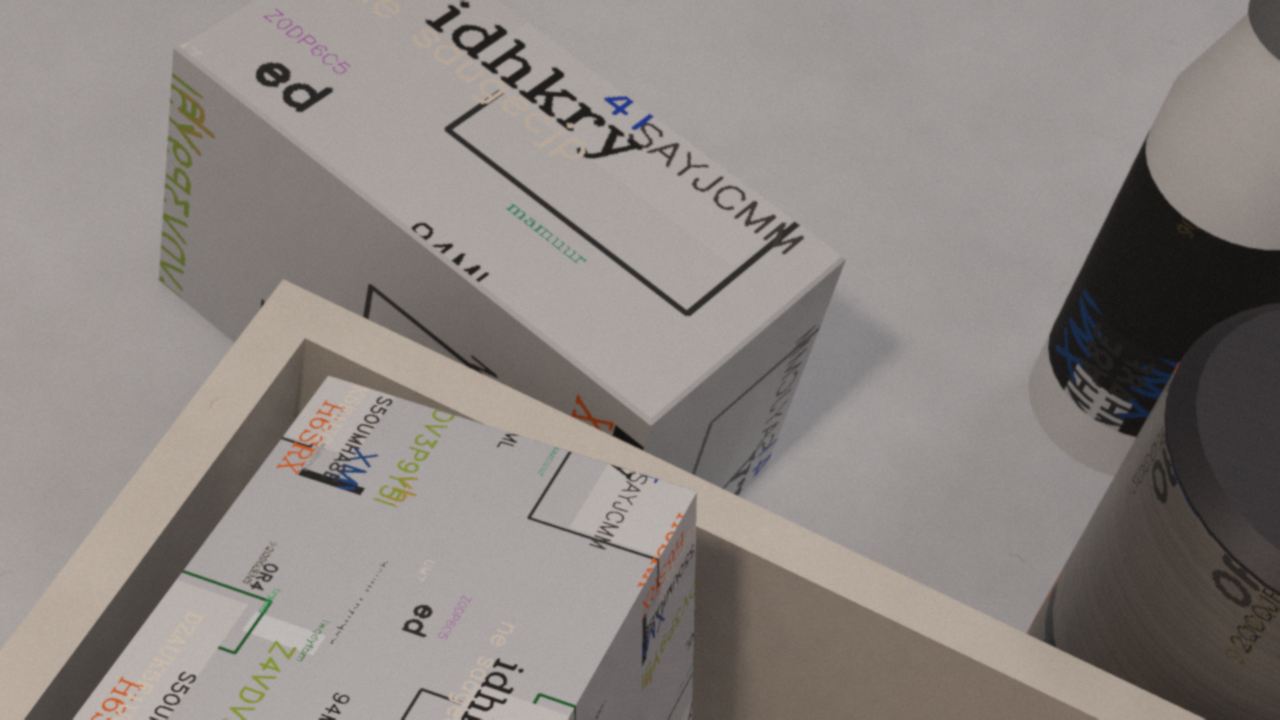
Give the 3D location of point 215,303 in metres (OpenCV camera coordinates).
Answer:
(-0.092, -0.012, 0.548)

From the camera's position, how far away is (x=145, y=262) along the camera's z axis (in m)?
0.56

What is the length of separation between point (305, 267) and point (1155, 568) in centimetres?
18.1

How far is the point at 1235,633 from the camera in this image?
17.30 inches

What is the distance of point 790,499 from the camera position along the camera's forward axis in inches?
21.84

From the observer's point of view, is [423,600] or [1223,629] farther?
[1223,629]

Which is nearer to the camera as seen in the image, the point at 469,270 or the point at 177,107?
the point at 469,270

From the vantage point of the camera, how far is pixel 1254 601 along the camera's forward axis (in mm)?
432

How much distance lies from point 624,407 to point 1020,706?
0.09 m

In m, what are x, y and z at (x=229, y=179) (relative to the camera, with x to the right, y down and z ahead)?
(-0.084, -0.037, 0.517)

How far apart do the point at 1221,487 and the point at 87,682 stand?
196 millimetres

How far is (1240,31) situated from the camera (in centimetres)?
50.1

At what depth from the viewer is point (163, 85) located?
59.6 centimetres

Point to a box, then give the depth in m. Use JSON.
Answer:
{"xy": [490, 219], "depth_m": 0.490}

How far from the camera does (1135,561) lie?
0.46 meters

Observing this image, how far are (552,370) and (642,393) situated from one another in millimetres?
19

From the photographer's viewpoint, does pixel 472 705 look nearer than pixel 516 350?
Yes

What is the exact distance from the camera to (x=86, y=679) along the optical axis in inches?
16.80
